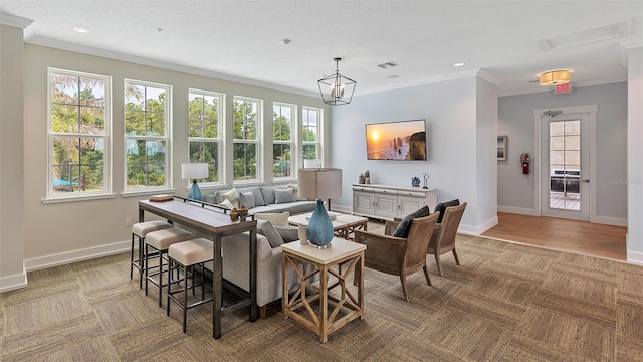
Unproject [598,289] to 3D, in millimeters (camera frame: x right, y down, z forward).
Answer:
(2896, 1130, 3449)

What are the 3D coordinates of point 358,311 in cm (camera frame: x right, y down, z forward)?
(31, 109, 276)

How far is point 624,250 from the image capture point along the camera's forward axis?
473cm

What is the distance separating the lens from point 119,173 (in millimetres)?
4633

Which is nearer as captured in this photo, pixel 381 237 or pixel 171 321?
pixel 171 321

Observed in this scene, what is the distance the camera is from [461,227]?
19.3 feet

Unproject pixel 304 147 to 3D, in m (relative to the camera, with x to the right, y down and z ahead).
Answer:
(-0.38, -0.77, 7.50)

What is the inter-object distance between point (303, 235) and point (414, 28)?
260 cm

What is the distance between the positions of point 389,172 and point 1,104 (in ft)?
19.5

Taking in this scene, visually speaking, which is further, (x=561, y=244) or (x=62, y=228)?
(x=561, y=244)

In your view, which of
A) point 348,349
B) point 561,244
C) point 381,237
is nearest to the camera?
point 348,349

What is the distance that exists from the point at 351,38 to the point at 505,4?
1.62 meters

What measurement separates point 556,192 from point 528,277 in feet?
14.2

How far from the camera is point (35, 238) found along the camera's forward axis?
4027mm

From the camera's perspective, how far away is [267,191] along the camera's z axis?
20.4 ft

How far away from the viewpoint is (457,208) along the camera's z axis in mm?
3785

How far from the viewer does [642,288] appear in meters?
3.46

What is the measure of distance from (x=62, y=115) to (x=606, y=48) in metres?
7.20

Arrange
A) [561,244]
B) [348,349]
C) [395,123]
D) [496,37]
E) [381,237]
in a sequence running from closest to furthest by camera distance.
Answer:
[348,349]
[381,237]
[496,37]
[561,244]
[395,123]

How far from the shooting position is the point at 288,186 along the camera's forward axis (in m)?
6.75

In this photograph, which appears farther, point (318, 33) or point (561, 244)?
point (561, 244)

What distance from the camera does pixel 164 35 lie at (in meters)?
3.88

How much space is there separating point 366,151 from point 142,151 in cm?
440
